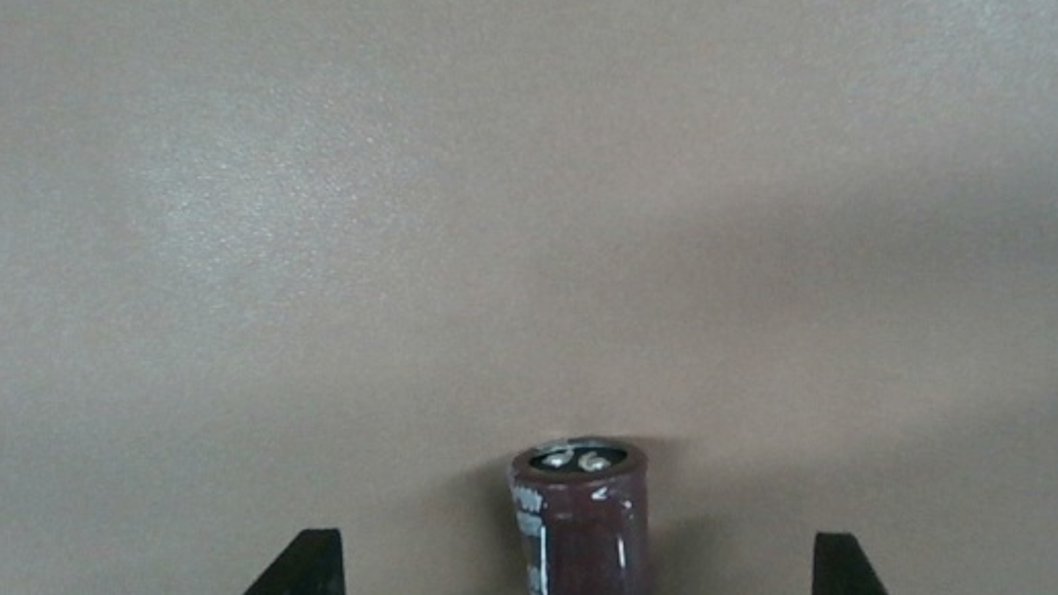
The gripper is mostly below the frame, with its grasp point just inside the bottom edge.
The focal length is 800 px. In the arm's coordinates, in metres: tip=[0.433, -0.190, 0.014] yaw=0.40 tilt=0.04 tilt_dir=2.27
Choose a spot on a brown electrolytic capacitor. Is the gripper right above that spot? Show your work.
Brown electrolytic capacitor: pixel (583, 587)
Going straight down, the gripper lands at: (577, 575)
Gap right in the image ≈ 0.002 m
Gap up in the image ≈ -0.001 m
Image right, in the arm's axes = (cos(yaw), sin(yaw)) = (cos(0.40), sin(0.40)) = (0.921, 0.389)
Image up, in the arm's axes = (-sin(yaw), cos(yaw)) = (-0.389, 0.921)
Move = gap right · image right + gap up · image up = 0.002 · (0.921, 0.389) + (-0.001) · (-0.389, 0.921) = (0.002, 0.000) m
New position = tip + move = (0.433, -0.190) + (0.002, 0.000) = (0.435, -0.190) m
Length of the move = √(0.002² + 0.000²) = 0.002 m
Lined up (within 0.02 m)? 0.002 < 0.02, so yes
